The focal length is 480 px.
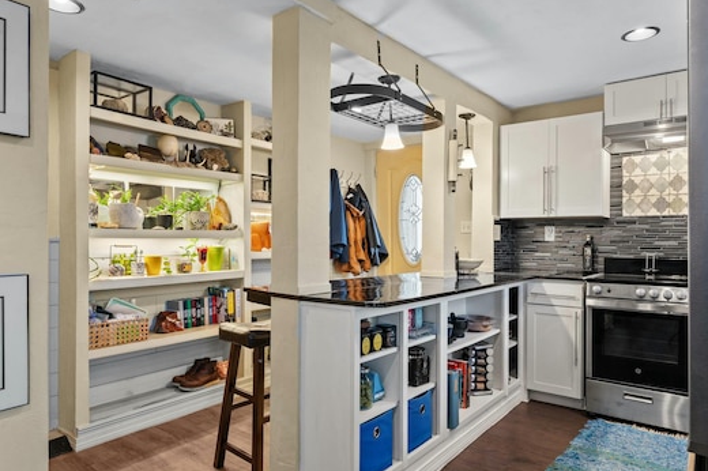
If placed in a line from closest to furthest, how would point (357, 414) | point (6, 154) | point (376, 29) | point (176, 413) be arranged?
point (6, 154)
point (357, 414)
point (376, 29)
point (176, 413)

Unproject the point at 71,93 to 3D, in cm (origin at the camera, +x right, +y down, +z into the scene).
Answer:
(-166, -83, 290)

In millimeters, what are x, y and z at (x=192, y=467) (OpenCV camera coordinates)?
(-862, 1245, 2590)

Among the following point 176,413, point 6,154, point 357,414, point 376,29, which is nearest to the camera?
point 6,154

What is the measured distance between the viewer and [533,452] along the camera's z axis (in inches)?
107

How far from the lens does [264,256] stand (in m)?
4.04

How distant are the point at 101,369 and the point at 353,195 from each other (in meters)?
2.69

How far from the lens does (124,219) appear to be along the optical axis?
322cm

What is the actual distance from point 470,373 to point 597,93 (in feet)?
7.99

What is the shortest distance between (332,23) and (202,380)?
2619 millimetres

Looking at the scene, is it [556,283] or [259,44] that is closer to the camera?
[259,44]

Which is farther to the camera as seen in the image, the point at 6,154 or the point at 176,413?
the point at 176,413

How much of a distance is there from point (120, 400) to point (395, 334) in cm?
217

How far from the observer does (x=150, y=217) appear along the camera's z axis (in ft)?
11.3

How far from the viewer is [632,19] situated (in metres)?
2.54

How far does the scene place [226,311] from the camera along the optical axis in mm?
3824

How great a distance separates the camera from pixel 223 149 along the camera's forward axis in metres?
3.96

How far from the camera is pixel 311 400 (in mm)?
2154

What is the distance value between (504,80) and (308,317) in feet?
7.97

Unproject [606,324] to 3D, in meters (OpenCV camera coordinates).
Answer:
(1.73, 0.61, 3.22)

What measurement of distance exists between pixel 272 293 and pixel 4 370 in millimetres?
1124

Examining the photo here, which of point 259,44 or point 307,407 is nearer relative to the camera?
point 307,407

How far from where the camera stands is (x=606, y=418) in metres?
3.21
